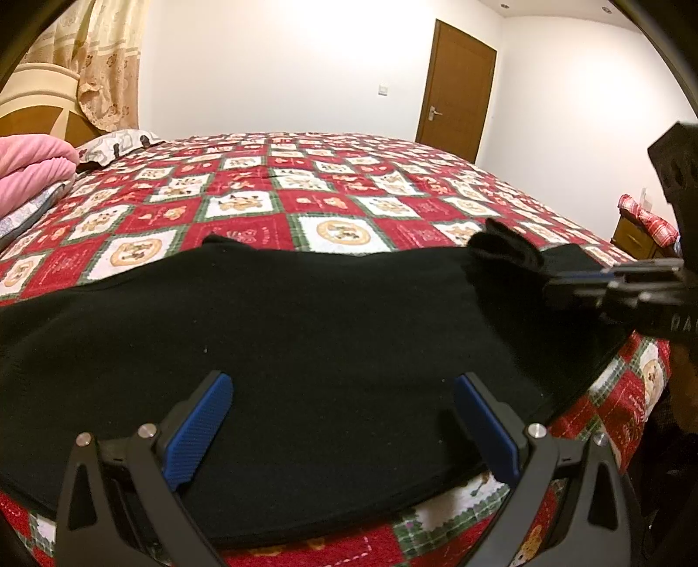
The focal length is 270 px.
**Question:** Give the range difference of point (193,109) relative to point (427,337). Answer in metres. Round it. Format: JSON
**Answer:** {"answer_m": 1.28}

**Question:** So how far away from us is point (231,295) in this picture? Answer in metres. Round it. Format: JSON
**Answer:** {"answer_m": 0.13}

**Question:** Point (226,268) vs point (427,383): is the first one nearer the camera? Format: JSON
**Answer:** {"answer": false}

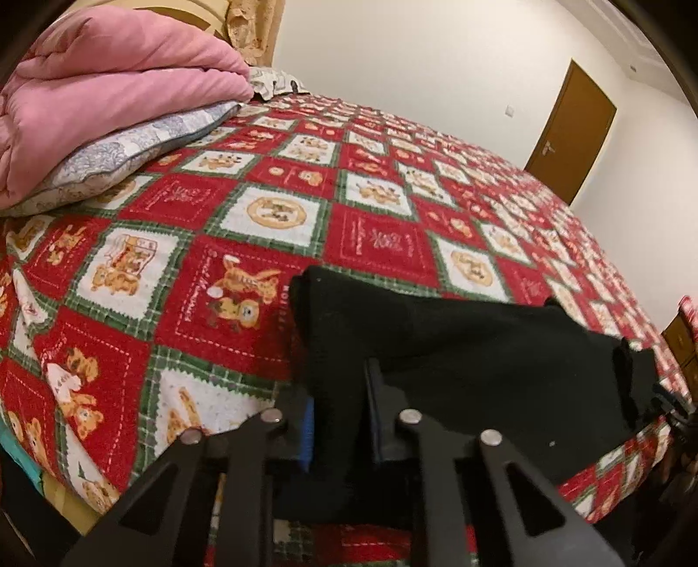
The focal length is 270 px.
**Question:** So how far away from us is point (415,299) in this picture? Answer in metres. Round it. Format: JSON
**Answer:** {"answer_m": 0.16}

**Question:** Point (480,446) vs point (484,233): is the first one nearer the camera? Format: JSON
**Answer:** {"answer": true}

